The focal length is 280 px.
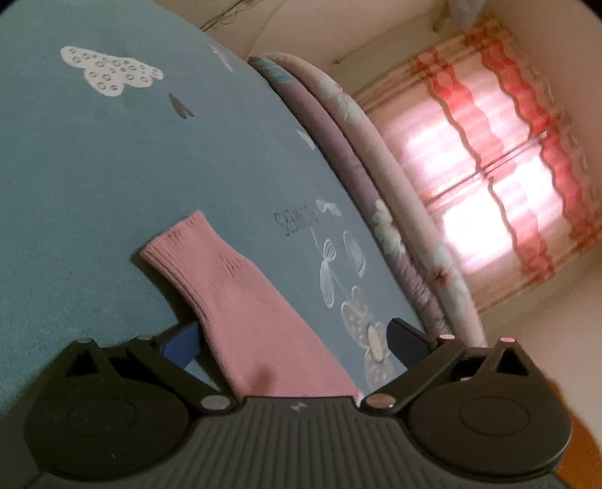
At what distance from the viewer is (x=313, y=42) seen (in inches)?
57.52

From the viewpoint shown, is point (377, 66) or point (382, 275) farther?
point (377, 66)

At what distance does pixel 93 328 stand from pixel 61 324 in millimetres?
16

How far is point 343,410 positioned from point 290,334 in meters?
0.14

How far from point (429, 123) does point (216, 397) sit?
2.47 metres

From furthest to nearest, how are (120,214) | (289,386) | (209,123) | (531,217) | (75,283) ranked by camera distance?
(531,217)
(209,123)
(289,386)
(120,214)
(75,283)

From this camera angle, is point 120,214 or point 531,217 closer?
point 120,214

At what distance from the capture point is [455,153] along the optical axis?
1942 millimetres

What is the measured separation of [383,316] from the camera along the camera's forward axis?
0.50 metres

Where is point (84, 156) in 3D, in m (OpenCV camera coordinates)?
(-0.125, -0.058, 0.123)

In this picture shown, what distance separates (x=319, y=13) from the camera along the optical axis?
1187 mm

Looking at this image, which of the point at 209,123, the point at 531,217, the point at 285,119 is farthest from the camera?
the point at 531,217

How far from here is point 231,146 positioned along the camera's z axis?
30.1 centimetres

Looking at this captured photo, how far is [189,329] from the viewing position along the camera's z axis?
0.398 ft

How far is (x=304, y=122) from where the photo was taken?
0.81 m

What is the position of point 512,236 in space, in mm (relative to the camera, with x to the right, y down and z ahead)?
(1889, -166, 1933)

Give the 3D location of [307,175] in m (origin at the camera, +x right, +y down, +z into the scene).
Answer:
(0.021, -0.152, 0.525)

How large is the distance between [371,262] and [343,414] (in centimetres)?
58.6

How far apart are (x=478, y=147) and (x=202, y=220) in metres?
2.46

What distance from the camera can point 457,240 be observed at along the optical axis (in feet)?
6.96

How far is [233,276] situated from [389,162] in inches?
30.99

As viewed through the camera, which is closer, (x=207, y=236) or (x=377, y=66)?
(x=207, y=236)

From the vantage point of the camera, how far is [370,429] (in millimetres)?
53
